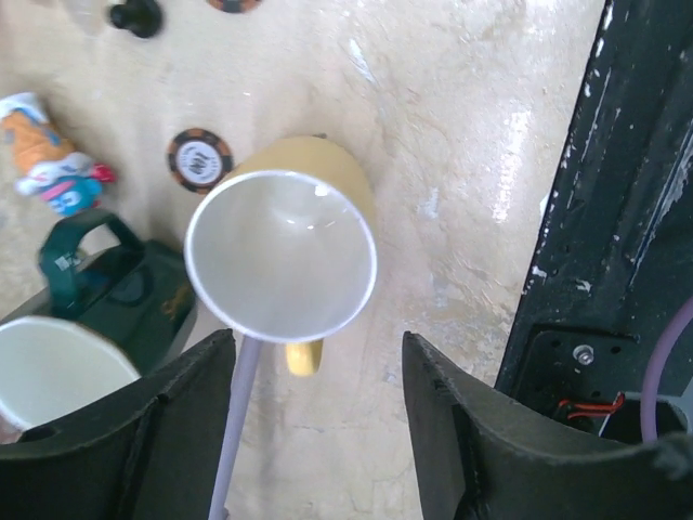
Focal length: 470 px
camera range to the point at (410,496) = 0.416 m
camera range to the point at (207,330) = 0.344 m
camera range to the point at (588,449) = 0.060 m
camera range to the point at (591,109) = 0.250 m
camera range to the point at (427,190) = 0.281 m
